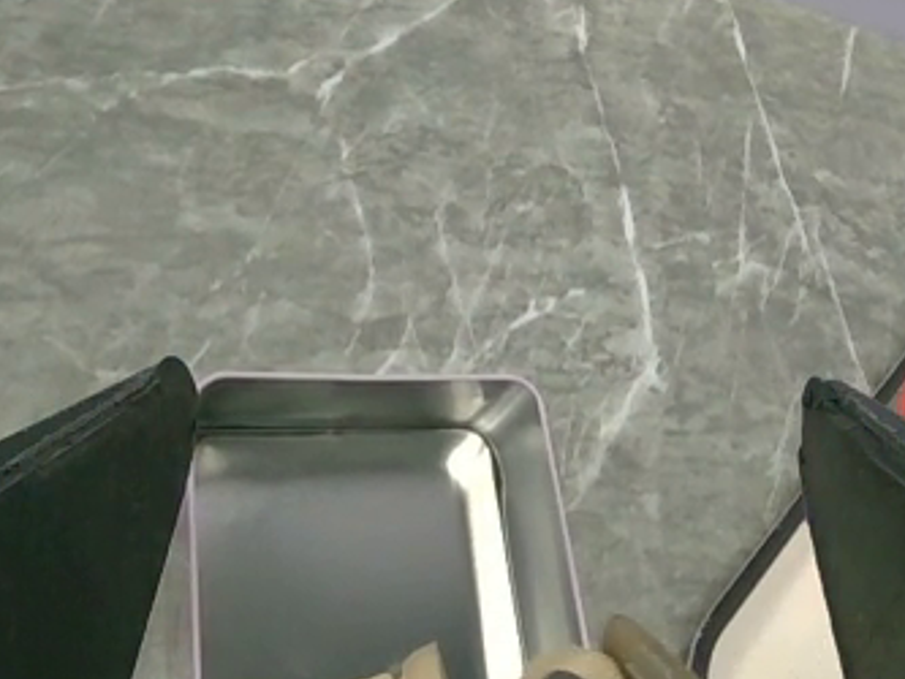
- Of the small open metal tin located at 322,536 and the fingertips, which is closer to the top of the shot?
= the fingertips
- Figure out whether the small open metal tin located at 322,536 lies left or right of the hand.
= left
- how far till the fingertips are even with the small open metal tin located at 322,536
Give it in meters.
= 0.074
